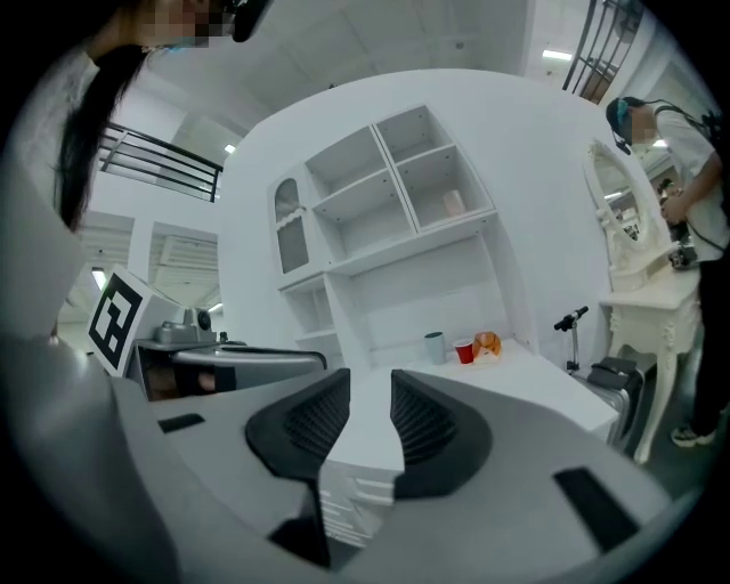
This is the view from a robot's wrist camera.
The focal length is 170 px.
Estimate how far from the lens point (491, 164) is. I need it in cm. 46.7 cm
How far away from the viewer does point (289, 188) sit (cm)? 79.3 cm
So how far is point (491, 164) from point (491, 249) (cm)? 33.7 cm
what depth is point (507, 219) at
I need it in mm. 458 mm
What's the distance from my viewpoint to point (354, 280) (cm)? 92.7 cm
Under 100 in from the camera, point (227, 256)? yep
